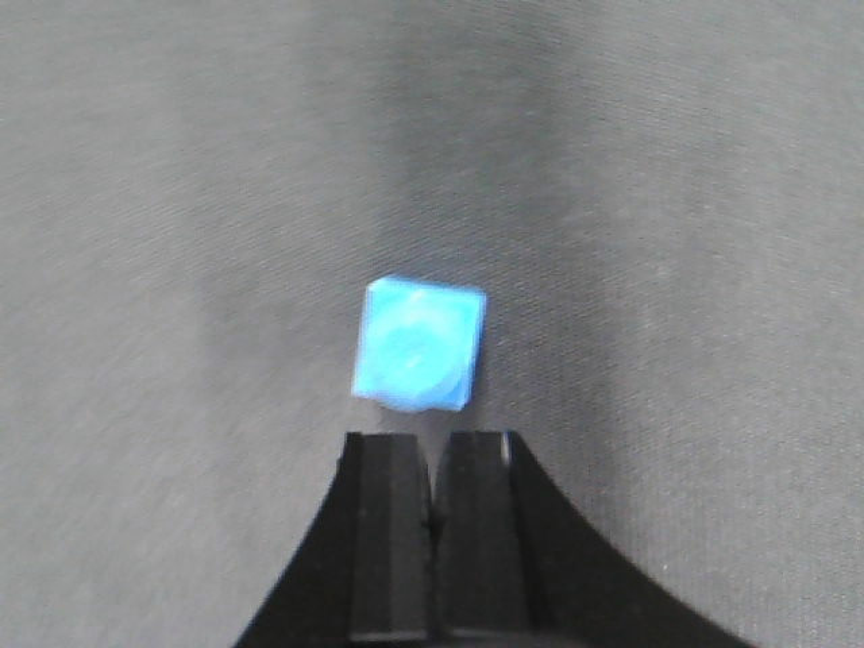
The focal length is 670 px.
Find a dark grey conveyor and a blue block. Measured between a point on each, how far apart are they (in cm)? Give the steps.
Dark grey conveyor: pixel (164, 203), depth ≈ 21.5 cm
Blue block: pixel (420, 344), depth ≈ 17.6 cm
Offset in the image plane ≈ 9.3 cm
Depth offset = 21.5 − 17.6 = 3.9 cm
Straight-line distance = √(offset in the image plane² + depth offset²) = √(9.3² + 3.9²) = 10.1 cm
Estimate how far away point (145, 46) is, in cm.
21.1
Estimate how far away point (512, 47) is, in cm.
20.6
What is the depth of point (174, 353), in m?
0.219
